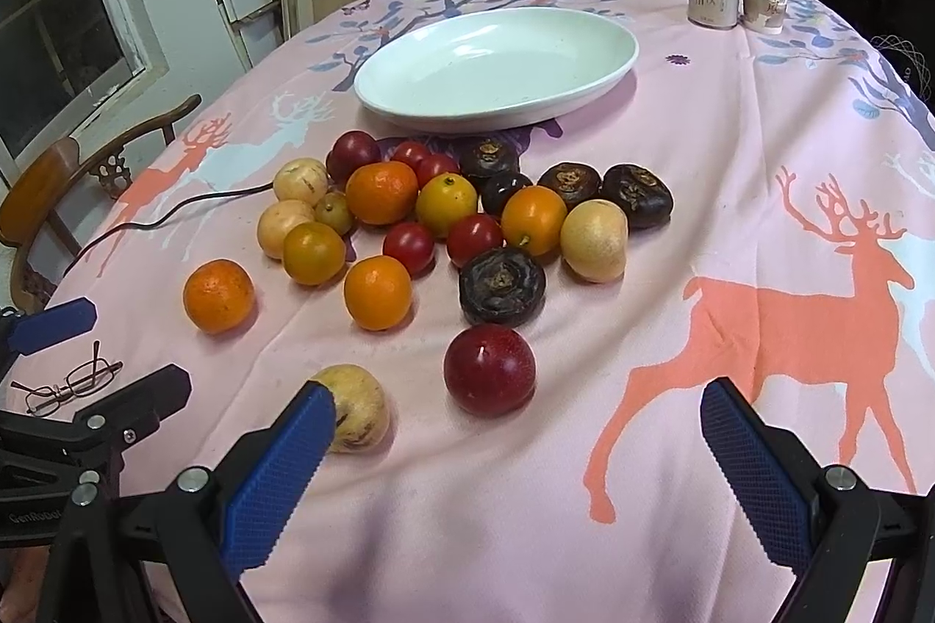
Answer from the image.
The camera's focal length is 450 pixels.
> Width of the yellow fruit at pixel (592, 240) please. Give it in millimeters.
33
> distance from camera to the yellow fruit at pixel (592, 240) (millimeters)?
217
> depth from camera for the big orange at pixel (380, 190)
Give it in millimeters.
259
